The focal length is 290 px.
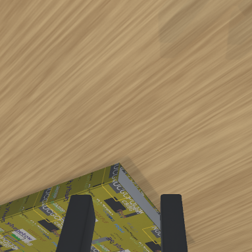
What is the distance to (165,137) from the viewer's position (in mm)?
208

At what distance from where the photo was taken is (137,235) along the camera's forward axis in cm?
25.7

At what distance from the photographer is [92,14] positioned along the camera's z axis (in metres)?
0.16

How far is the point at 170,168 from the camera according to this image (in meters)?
0.23

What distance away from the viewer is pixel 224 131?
0.20 m

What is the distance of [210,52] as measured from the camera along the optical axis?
16.4 cm

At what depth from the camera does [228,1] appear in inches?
5.74

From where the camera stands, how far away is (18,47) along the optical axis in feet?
0.58
